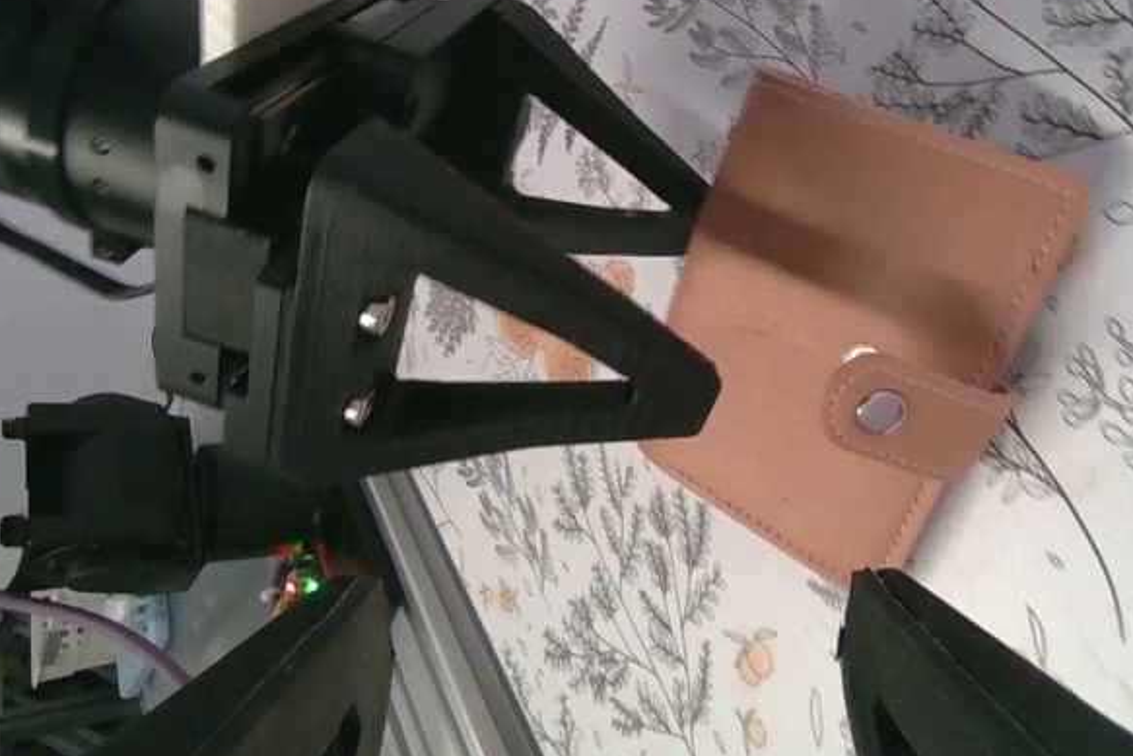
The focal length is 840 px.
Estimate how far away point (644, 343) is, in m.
0.146
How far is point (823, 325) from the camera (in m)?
0.190
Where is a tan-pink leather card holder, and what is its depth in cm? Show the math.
Location: (883, 238)
Opposite edges: (769, 539), (926, 126)
Span in the image = √((926 − 769)² + (539 − 126)²) = 442 px
True span ≈ 10.4 cm
Distance from the camera = focal length × true span ÷ span in the image = 840 × 10.4 ÷ 442 = 19.8 cm
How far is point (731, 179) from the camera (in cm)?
19.9
